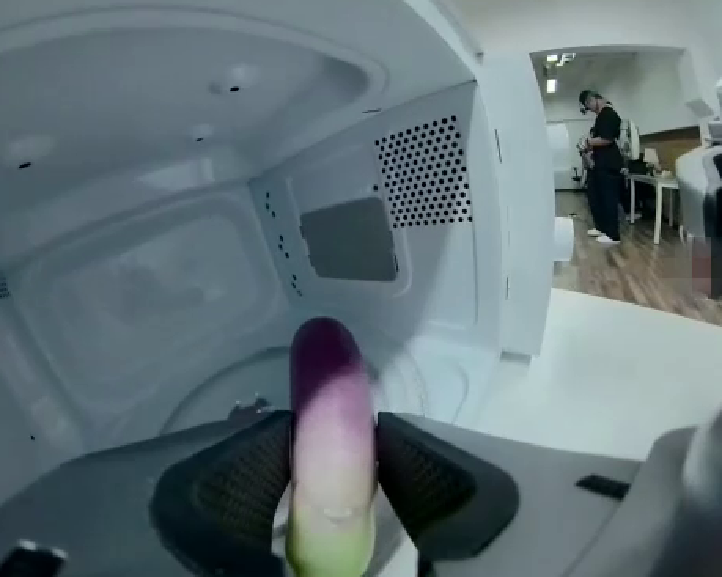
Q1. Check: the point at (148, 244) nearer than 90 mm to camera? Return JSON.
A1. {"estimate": false}

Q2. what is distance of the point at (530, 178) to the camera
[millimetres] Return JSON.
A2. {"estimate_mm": 142}

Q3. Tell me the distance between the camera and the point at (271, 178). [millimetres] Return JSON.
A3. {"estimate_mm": 243}

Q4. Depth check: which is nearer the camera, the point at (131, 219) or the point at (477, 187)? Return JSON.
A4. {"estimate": "point at (477, 187)"}

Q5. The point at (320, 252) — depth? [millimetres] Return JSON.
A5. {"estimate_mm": 249}

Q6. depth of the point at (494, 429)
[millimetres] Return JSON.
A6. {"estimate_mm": 155}

